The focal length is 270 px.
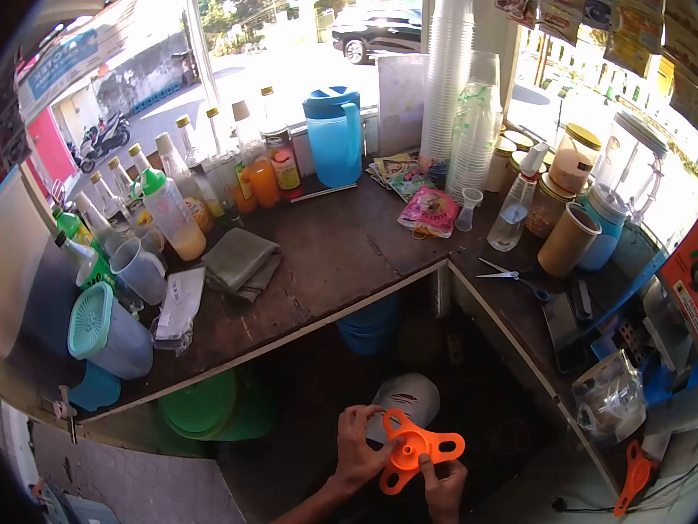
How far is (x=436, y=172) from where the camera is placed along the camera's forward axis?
1.948 ft

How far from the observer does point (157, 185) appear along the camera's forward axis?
0.415 metres

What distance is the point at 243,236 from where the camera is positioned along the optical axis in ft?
1.761

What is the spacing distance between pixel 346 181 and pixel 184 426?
0.924 metres

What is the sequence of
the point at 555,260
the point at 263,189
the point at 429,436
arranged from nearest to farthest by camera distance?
the point at 429,436
the point at 555,260
the point at 263,189

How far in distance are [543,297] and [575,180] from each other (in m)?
0.256

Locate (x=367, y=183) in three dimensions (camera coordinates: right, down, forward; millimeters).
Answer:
(44, -192, 640)

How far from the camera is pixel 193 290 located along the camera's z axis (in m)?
0.503

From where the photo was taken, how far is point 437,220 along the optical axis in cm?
52.7

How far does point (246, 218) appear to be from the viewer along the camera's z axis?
630 millimetres

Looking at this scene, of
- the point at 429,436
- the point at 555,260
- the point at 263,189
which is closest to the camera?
the point at 429,436

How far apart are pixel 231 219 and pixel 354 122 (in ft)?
1.193

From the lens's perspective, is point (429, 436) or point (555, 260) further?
point (555, 260)

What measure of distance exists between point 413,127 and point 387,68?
0.212m

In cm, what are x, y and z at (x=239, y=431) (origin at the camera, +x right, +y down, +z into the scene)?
(-41.4, 61.7, 78.8)

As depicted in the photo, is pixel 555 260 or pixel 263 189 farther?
pixel 263 189

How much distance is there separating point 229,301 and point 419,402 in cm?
42.3

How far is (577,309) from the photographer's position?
36.4 cm

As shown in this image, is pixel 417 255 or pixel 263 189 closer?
pixel 417 255

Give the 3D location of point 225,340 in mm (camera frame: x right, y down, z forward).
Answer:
(-220, 137, 426)

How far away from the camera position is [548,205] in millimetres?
499

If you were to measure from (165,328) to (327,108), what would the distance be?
546 mm

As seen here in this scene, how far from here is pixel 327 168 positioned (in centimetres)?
61.9
